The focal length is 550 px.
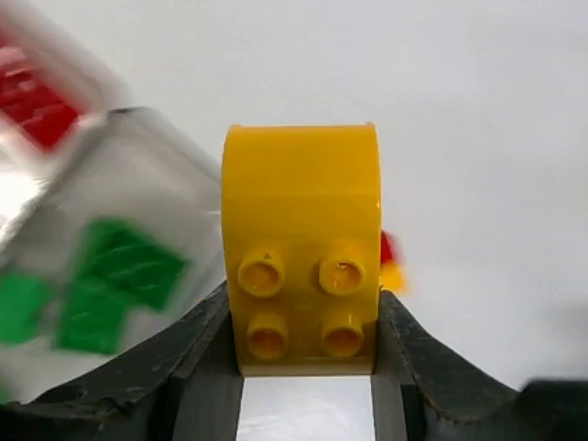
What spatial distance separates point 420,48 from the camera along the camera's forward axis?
39.0 cm

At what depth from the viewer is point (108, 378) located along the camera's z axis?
8.4cm

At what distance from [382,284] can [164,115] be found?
0.161 metres

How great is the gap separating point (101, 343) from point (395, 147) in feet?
0.736

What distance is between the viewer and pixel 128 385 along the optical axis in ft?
0.263

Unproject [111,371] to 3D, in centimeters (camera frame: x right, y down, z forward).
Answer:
(-2.8, 2.4, 8.7)

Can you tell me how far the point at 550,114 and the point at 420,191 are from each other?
0.153 m

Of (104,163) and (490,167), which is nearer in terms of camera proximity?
(104,163)

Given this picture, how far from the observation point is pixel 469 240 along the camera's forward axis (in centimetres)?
40.6

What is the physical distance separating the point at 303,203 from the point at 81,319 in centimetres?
19.6

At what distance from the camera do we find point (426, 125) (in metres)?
0.390

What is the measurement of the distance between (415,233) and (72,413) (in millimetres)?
342

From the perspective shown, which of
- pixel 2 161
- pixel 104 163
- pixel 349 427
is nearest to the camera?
pixel 2 161

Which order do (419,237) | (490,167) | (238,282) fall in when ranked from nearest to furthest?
1. (238,282)
2. (419,237)
3. (490,167)

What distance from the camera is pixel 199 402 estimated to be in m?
0.096

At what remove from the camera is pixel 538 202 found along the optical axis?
437mm

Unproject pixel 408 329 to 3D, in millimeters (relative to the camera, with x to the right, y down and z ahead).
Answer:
(23, 22, 107)

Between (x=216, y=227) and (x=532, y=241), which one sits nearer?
(x=216, y=227)

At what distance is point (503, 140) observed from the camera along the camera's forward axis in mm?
422

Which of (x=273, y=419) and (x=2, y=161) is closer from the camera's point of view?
(x=2, y=161)

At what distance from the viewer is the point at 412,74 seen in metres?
0.386

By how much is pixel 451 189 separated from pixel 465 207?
0.019m

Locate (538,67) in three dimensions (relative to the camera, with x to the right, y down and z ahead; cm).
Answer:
(20.1, -12.6, 44.1)
